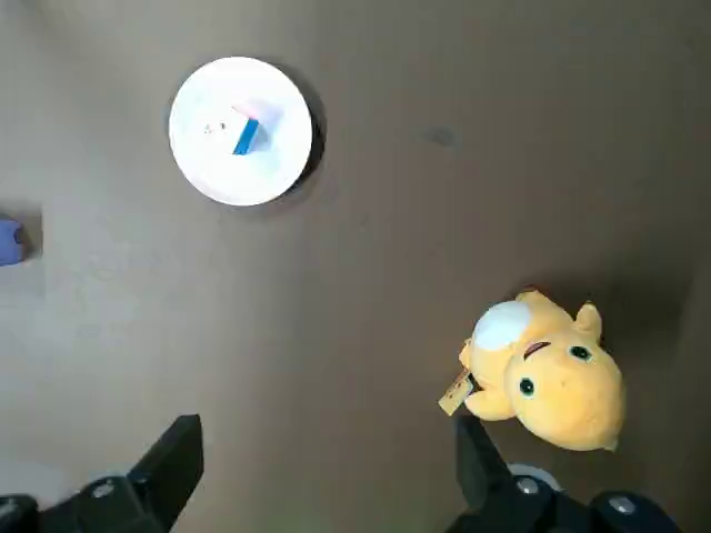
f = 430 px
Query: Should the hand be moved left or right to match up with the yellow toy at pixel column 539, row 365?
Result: Right.
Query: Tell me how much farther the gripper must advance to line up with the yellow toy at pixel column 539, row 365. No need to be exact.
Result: 26cm.
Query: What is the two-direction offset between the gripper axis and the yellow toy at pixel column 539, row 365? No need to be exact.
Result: 19cm right, then 7cm down.
